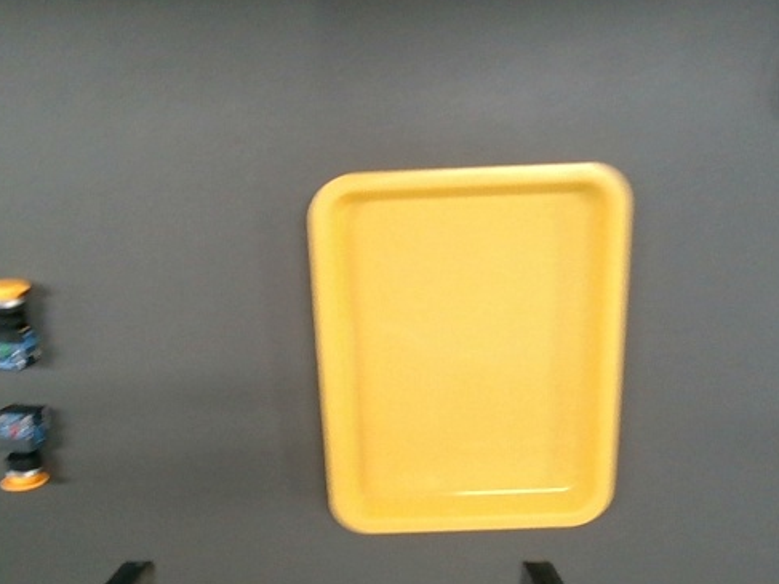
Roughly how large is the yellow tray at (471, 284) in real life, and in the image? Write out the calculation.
Actual size: about 33.4 cm
Edge pixels: (468, 168), (483, 528)
Size in the image = sqrt((483 - 468)^2 + (528 - 168)^2) = 360 px
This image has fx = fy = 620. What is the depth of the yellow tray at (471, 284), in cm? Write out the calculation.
Depth = focal length * actual size / size in the image = 620 * 33.4 / 360 = 57.5 cm
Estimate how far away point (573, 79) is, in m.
0.512
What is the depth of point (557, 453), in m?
0.602
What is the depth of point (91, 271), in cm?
56.8
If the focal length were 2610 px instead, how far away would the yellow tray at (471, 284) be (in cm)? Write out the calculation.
Depth = focal length * actual size / size in the image = 2610 * 33.4 / 360 = 242.2 cm
